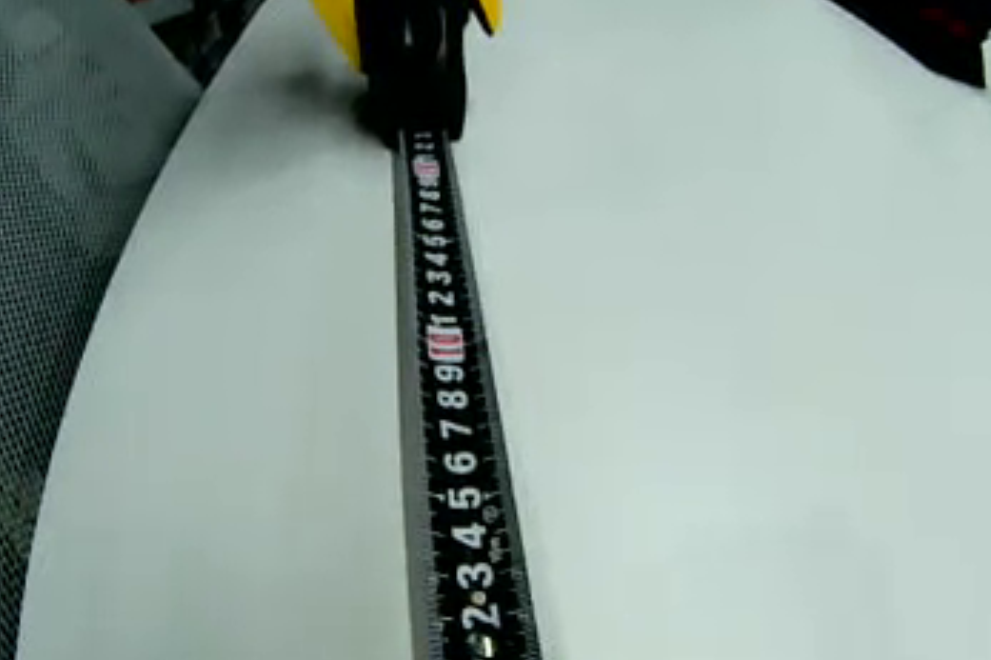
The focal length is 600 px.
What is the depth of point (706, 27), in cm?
36.6
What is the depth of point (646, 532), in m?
0.150
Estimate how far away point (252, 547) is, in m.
0.149
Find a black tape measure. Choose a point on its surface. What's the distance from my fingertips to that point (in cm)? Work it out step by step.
Where the fingertips would meet: pixel (510, 659), depth ≈ 12.5 cm
Black tape measure: pixel (481, 647), depth ≈ 12.1 cm
Ahead = object depth - fingertip depth = 12.1 - 12.5 = -0.4 cm
Right of the fingertips ≈ -0.6 cm
Down from the fingertips ≈ -0.5 cm
Distance = √(ahead² + right² + down²) = √((-0.4)² + (-0.6)² + (-0.5)²) = 0.9 cm
